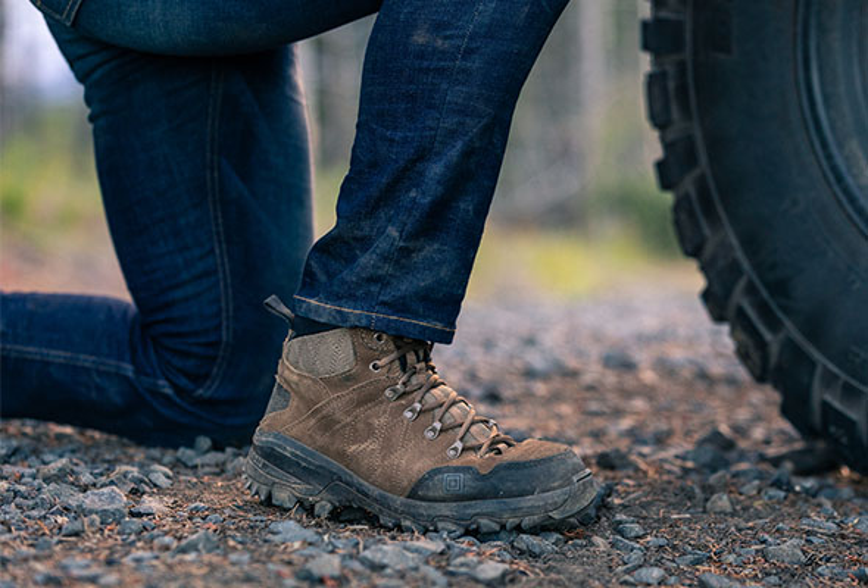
The jean cuff @ (372, 321) lies at roughly 4.0 feet from the camera.
The range from the camera to the lug outsole @ (408, 524) is 4.0 feet.
Out of pixel (796, 37) and the brown leather boot @ (402, 443), closest to the camera is the brown leather boot @ (402, 443).
The small rock @ (390, 557) lies at roughly 3.6 feet from the camera.
